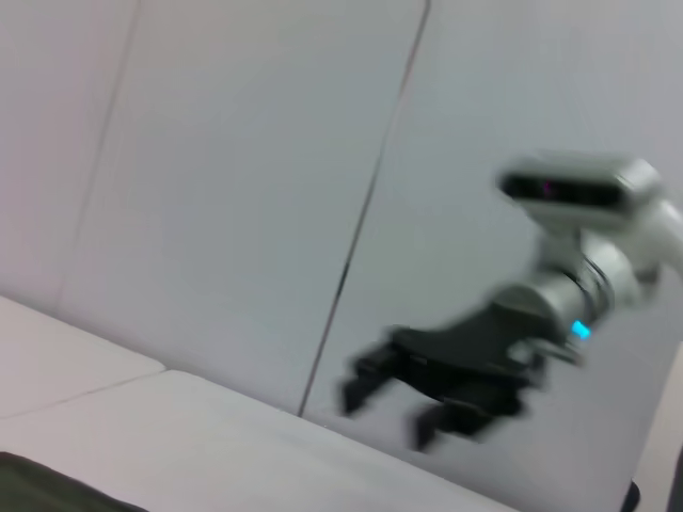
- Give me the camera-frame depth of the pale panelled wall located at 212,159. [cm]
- 86.7 cm
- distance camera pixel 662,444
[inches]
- 87.5 in
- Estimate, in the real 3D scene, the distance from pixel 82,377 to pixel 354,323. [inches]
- 12.8 in
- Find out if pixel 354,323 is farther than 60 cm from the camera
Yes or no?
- yes
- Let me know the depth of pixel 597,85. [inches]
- 29.6 in
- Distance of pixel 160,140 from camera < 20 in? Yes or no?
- no
